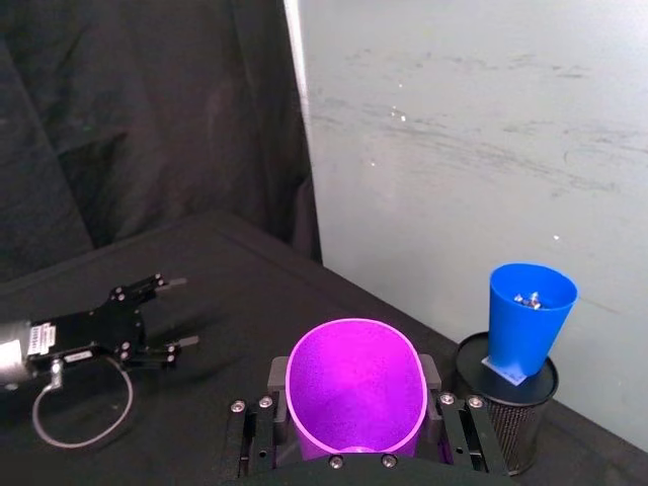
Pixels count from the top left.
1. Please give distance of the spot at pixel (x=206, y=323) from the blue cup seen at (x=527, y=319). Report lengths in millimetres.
421
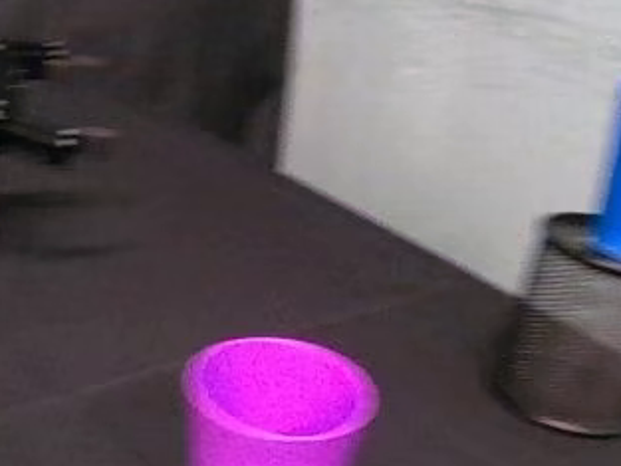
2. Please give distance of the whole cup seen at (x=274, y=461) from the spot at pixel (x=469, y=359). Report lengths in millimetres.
258
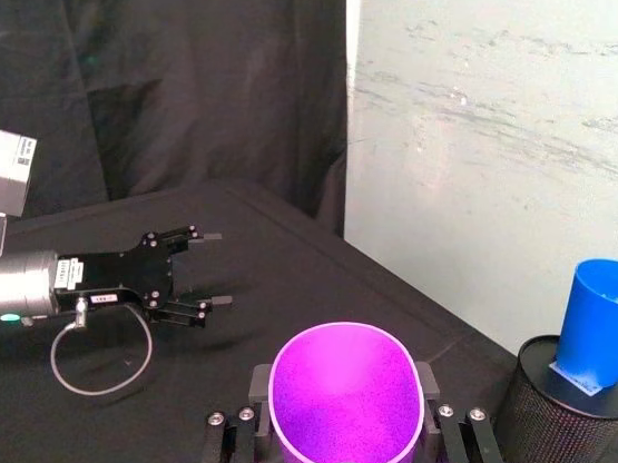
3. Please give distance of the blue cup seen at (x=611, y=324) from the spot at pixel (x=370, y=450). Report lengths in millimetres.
215
